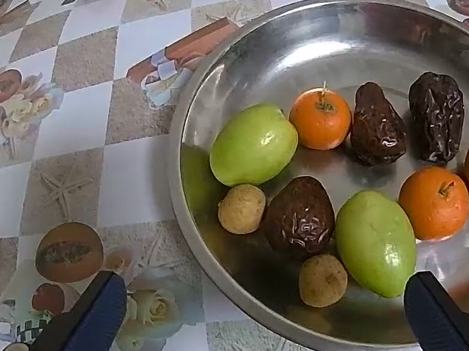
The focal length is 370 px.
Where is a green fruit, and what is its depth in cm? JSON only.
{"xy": [373, 228], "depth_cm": 16.2}
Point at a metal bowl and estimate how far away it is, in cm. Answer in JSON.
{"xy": [343, 43], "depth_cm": 25.2}
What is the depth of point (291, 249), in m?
0.18
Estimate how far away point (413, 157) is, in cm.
21.4
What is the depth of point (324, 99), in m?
0.20
